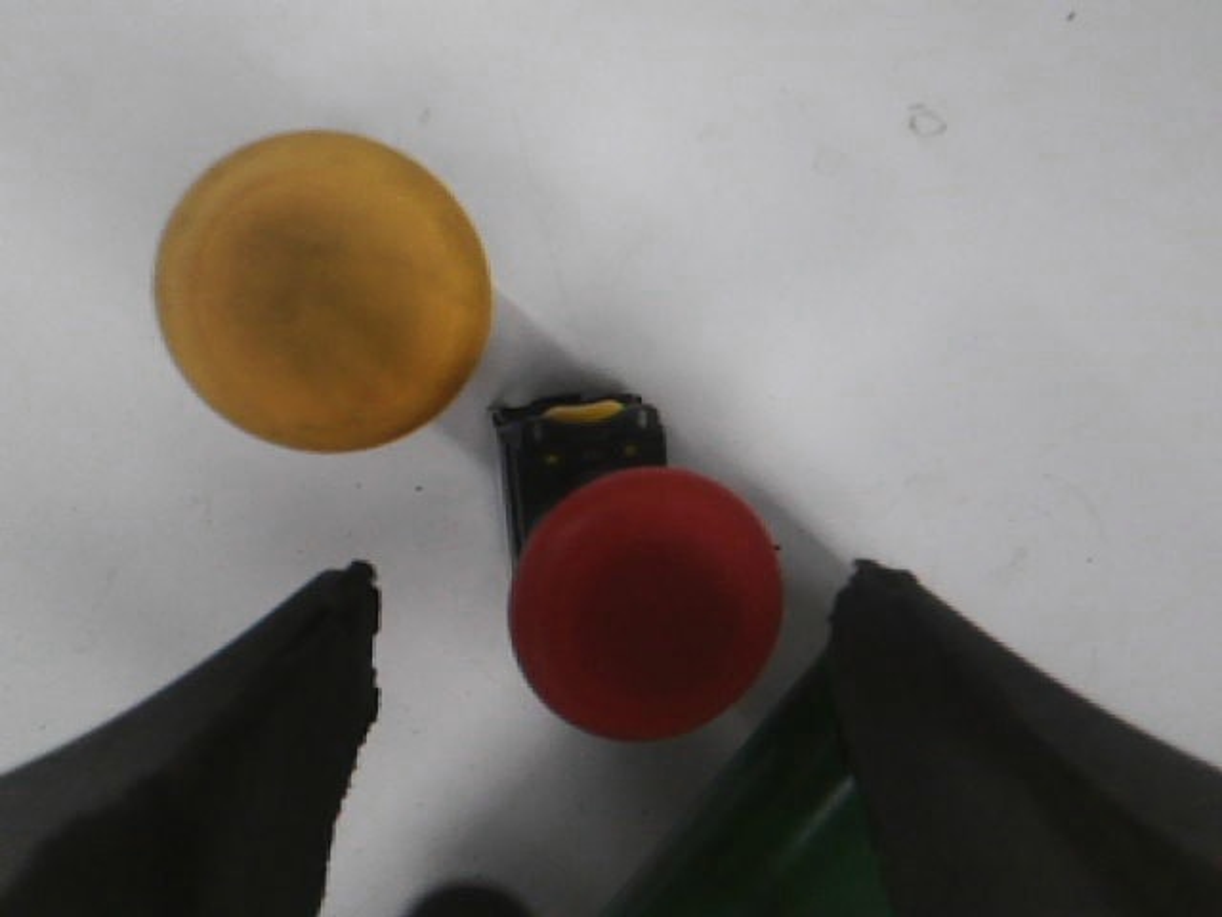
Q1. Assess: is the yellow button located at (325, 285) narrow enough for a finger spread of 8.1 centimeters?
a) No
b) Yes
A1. b

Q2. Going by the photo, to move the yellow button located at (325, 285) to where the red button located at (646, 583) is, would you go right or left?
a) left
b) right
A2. b

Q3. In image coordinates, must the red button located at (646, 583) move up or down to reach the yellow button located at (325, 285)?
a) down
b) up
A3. b

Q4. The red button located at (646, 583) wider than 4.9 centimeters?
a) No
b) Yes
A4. a

